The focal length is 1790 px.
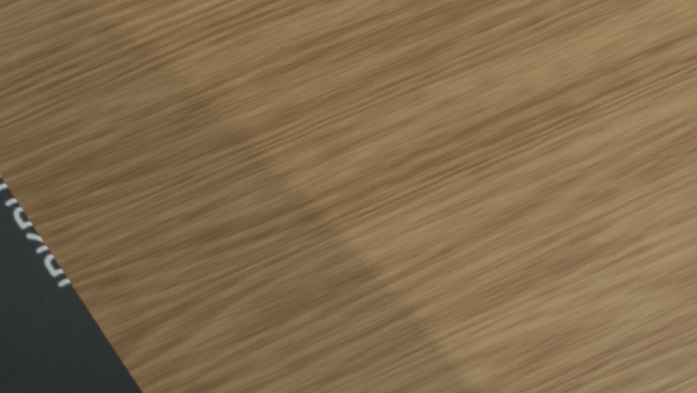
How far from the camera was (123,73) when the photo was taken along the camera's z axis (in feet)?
2.240

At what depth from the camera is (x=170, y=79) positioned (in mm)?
682

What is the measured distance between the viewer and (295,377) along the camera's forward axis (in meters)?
0.641

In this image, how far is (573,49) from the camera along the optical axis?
0.694m

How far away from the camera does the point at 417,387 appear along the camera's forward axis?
2.102ft

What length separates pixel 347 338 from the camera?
2.122ft

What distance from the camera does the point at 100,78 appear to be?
682 millimetres

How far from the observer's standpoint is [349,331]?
0.648 meters

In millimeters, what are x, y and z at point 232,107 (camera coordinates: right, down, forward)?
(-44, -34, 679)

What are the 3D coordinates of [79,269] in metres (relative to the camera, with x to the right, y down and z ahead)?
(-0.098, 0.027, 0.653)

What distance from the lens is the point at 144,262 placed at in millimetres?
655
